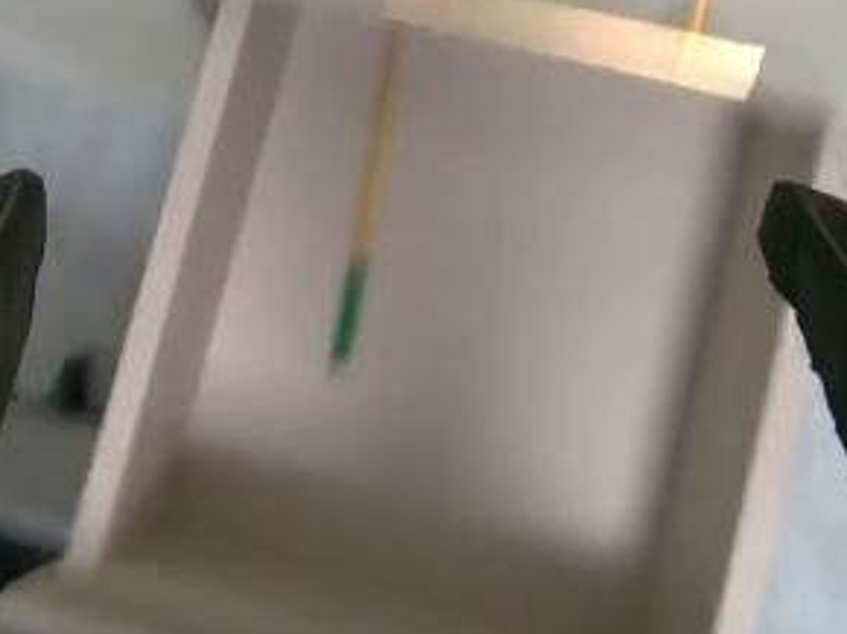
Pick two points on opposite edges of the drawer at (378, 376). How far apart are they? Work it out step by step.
True size ~ 35.7 cm
Endpoints: (135, 314), (781, 479)
Size in pixels = sqrt((781 - 135)**2 + (479 - 314)**2) = 667 px
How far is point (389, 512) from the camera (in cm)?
63.2
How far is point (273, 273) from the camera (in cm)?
65.7
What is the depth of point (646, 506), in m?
0.62
